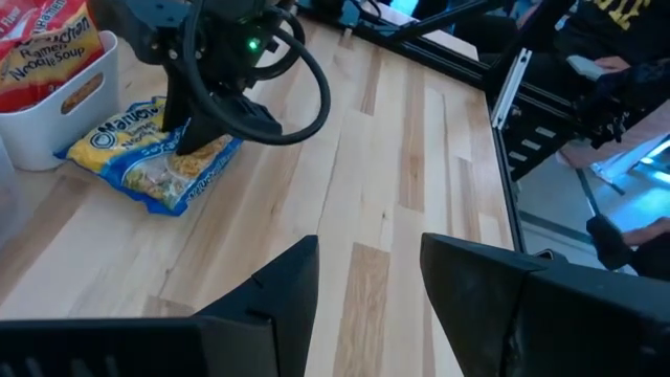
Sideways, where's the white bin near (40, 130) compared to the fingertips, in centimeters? 25.5 cm to the left.
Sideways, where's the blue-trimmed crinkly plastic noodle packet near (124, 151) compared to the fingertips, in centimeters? 21.5 cm to the left.
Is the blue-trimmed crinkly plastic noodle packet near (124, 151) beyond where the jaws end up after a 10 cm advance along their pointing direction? Yes.
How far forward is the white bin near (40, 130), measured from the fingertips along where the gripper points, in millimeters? 178 mm.
